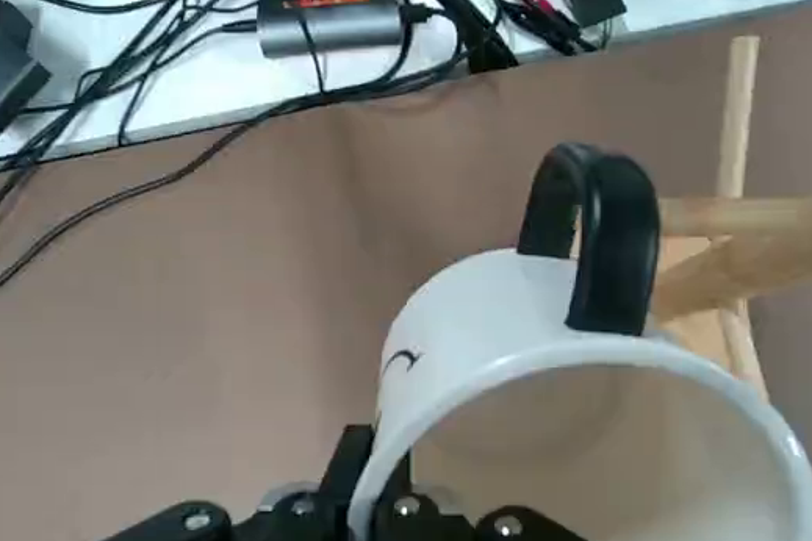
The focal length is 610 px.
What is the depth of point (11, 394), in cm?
36.9
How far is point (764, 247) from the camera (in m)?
0.199
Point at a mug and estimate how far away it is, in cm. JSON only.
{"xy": [534, 391], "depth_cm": 19.0}
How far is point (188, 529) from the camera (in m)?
0.102
